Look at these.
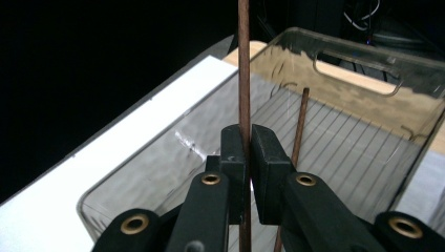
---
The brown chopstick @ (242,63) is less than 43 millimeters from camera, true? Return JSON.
{"value": false}
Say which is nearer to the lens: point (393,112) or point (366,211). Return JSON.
{"value": "point (366,211)"}
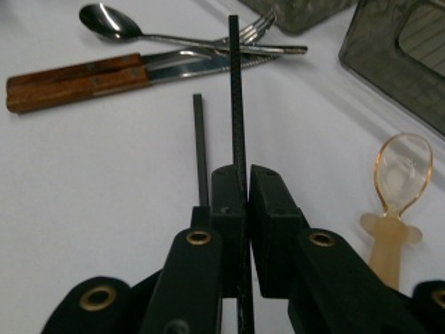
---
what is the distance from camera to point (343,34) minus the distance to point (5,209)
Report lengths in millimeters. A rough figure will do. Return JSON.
{"value_mm": 71}
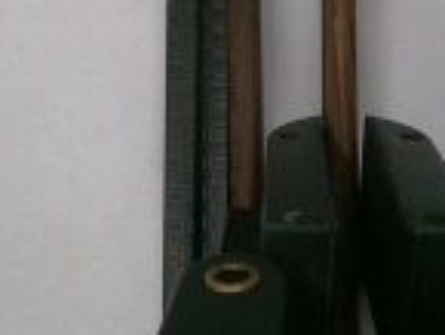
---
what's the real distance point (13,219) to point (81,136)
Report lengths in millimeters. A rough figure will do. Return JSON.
{"value_mm": 18}
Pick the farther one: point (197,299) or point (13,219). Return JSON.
{"value": "point (13,219)"}
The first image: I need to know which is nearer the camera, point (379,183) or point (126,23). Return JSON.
{"value": "point (379,183)"}
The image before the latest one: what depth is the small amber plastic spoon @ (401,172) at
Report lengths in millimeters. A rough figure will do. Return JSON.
{"value_mm": 174}
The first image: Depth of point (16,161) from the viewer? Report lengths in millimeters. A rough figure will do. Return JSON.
{"value_mm": 373}
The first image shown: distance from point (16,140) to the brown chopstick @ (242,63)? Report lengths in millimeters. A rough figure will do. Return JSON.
{"value_mm": 438}
